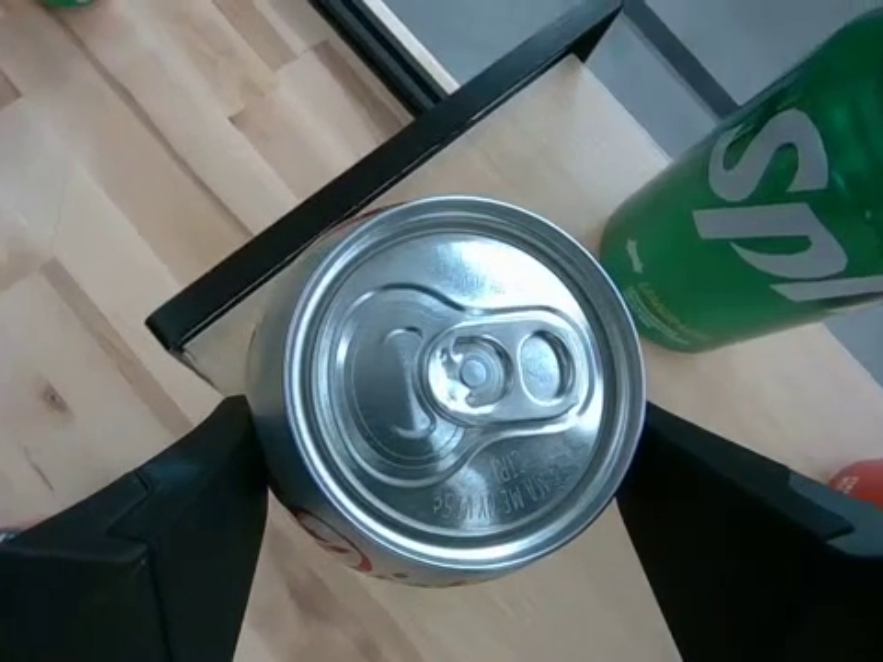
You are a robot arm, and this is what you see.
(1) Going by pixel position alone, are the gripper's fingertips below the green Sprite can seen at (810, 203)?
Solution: Yes.
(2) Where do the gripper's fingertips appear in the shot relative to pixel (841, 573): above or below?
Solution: Above.
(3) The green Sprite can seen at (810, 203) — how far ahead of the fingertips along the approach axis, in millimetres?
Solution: 37 millimetres.
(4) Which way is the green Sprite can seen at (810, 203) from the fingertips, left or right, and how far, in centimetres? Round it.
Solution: 8 centimetres right.
